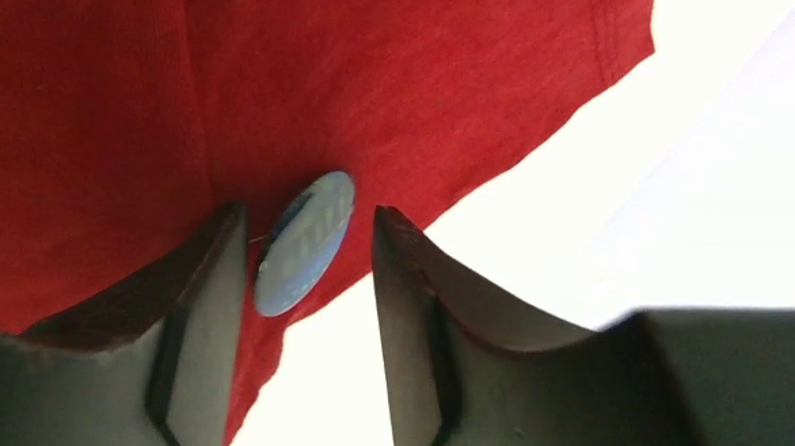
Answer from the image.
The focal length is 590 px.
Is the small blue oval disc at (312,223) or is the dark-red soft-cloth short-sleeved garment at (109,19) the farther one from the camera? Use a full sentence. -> Of the small blue oval disc at (312,223) and the dark-red soft-cloth short-sleeved garment at (109,19), the more remote from the camera is the small blue oval disc.
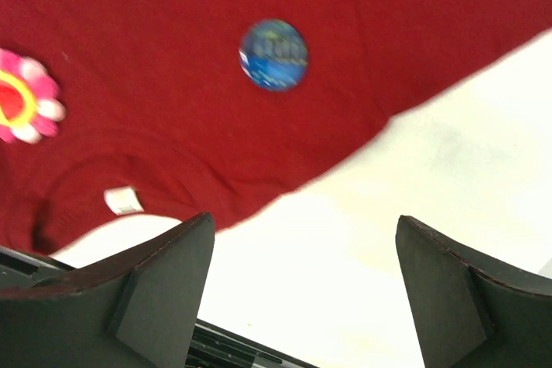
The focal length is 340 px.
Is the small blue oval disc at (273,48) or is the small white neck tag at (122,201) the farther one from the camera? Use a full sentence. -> Of the small blue oval disc at (273,48) and the small white neck tag at (122,201), the more remote from the camera is the small white neck tag.
